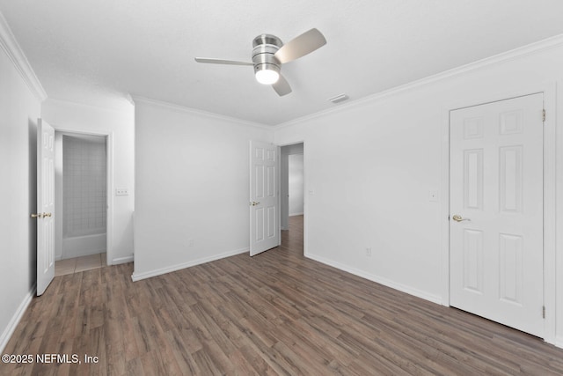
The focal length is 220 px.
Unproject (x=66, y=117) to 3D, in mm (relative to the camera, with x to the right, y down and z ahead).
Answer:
(-3149, -1030, 3275)

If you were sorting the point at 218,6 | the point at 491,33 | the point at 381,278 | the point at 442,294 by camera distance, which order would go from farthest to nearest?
1. the point at 381,278
2. the point at 442,294
3. the point at 491,33
4. the point at 218,6

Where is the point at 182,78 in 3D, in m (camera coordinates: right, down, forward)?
(-1.12, -1.23, 2.52)

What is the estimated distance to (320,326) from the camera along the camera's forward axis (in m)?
2.09

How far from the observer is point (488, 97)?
2148 millimetres

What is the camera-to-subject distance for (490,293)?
217 centimetres

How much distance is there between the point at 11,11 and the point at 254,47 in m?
1.64

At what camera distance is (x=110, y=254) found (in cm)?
363

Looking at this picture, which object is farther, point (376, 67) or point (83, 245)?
point (83, 245)

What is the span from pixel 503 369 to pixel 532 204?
1.35 metres

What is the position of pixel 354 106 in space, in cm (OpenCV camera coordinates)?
(105, -117, 324)

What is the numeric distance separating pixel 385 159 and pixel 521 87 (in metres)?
1.32

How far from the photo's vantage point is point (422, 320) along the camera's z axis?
2178 mm

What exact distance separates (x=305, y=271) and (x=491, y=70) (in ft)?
10.2

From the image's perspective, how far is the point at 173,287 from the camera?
2854 mm

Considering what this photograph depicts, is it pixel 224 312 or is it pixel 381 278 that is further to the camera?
pixel 381 278

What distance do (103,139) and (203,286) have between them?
392cm

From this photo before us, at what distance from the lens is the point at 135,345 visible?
1839mm

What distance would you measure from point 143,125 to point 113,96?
1.72 ft

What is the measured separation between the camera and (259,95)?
3.00 m

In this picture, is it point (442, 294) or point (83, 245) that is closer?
point (442, 294)

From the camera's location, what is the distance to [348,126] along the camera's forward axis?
3336mm

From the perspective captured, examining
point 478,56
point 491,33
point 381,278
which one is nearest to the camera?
point 491,33
